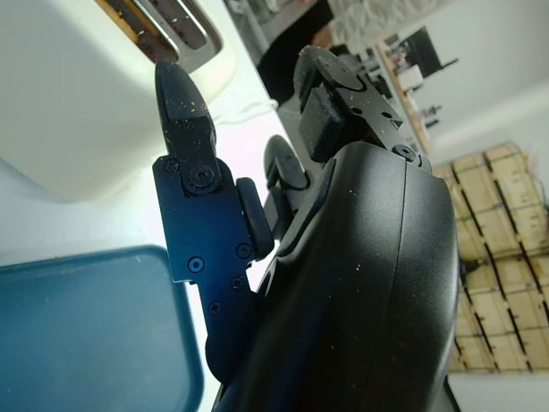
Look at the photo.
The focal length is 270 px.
The camera's distance to the spot at pixel <498, 74> is greater than its distance to the spot at pixel <192, 96> by 272.6cm.
As the crow flies, the spot at pixel <120, 59> to the spot at pixel <80, 397> is 22.0cm.
In the comparison between the spot at pixel <40, 295> and the spot at pixel <478, 166>, the closer to the camera is the spot at pixel <40, 295>.
